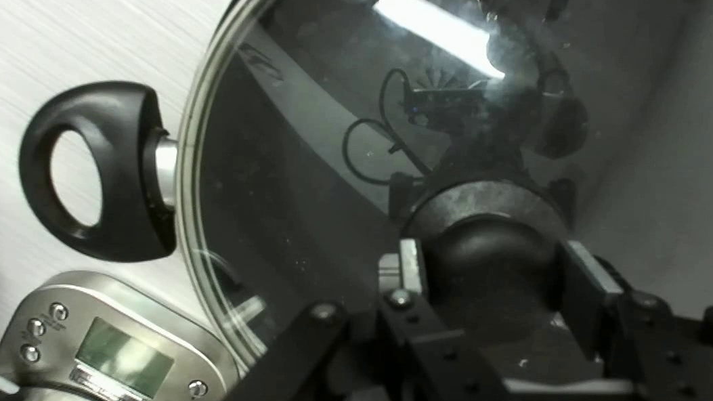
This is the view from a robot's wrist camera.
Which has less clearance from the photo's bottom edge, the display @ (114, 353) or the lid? The display
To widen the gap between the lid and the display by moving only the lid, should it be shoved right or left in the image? Right
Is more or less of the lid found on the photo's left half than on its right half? Less
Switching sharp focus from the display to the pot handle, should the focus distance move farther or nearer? Nearer
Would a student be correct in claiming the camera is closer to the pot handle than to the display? Yes
